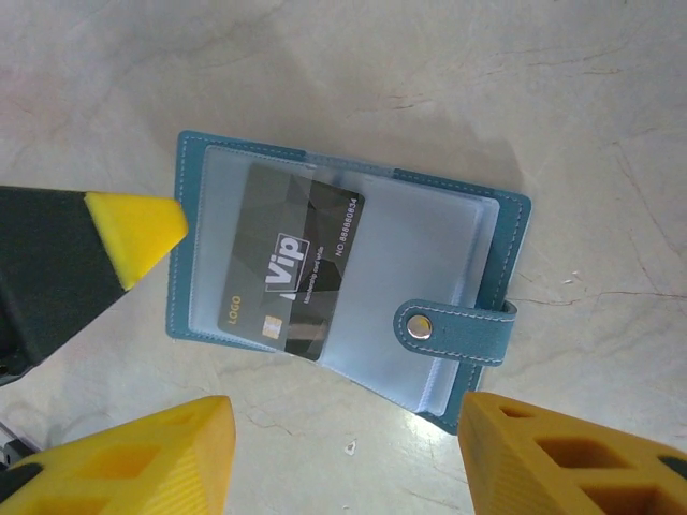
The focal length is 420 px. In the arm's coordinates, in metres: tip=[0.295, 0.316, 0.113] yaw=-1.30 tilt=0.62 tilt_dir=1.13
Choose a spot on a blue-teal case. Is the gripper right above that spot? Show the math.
Blue-teal case: at (468, 335)
Spot straight below the gripper: (440, 338)
Error right in the image: about 0.010 m
Error up in the image: about 0.001 m
Image right, in the arm's axes = (cos(yaw), sin(yaw)) = (cos(-1.30), sin(-1.30)) = (0.267, -0.964)
Image up, in the arm's axes = (-sin(yaw), cos(yaw)) = (0.964, 0.267)
Move = error right * image right + error up * image up = 0.010 * (0.267, -0.964) + 0.001 * (0.964, 0.267) = (0.004, -0.009) m
Goal = tip + move = (0.295, 0.316) + (0.004, -0.009) = (0.299, 0.307) m
Distance to move = sqrt(0.004^2 + (-0.009)^2) = 0.010 m
Lined up (within 0.02 m)? 0.010 < 0.02, so yes
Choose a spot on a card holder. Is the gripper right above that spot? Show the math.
Card holder: at (413, 251)
Spot straight below the gripper: (440, 338)
Error right in the image: about -0.018 m
Error up in the image: about 0.032 m
Image right, in the arm's axes = (cos(yaw), sin(yaw)) = (cos(-1.30), sin(-1.30)) = (0.267, -0.964)
Image up, in the arm's axes = (-sin(yaw), cos(yaw)) = (0.964, 0.267)
Move = error right * image right + error up * image up = -0.018 * (0.267, -0.964) + 0.032 * (0.964, 0.267) = (0.026, 0.026) m
Goal = tip + move = (0.295, 0.316) + (0.026, 0.026) = (0.321, 0.342) m
Distance to move = sqrt(0.026^2 + 0.026^2) = 0.037 m
Lined up (within 0.02 m)? 0.037 >= 0.02, so no
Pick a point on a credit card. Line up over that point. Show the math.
Credit card: at (298, 222)
Spot straight below the gripper: (440, 338)
Error right in the image: about -0.070 m
Error up in the image: about 0.045 m
Image right, in the arm's axes = (cos(yaw), sin(yaw)) = (cos(-1.30), sin(-1.30)) = (0.267, -0.964)
Image up, in the arm's axes = (-sin(yaw), cos(yaw)) = (0.964, 0.267)
Move = error right * image right + error up * image up = -0.070 * (0.267, -0.964) + 0.045 * (0.964, 0.267) = (0.025, 0.079) m
Goal = tip + move = (0.295, 0.316) + (0.025, 0.079) = (0.320, 0.395) m
Distance to move = sqrt(0.025^2 + 0.079^2) = 0.083 m
Already lined up (within 0.02 m)? 0.083 >= 0.02, so no
